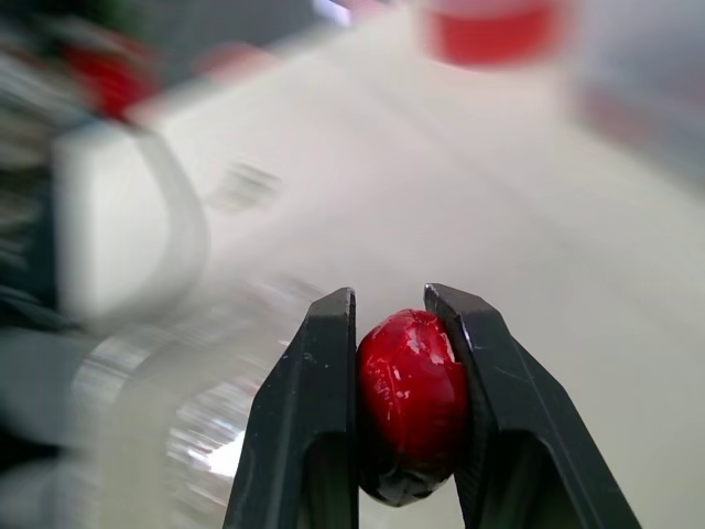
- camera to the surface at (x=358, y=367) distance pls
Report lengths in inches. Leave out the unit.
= 3
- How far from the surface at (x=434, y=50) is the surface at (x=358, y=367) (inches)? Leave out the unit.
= 21
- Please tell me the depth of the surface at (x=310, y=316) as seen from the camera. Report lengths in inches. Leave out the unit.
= 3
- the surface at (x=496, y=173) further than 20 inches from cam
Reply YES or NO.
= NO.
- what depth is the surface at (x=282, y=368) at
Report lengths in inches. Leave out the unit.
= 3
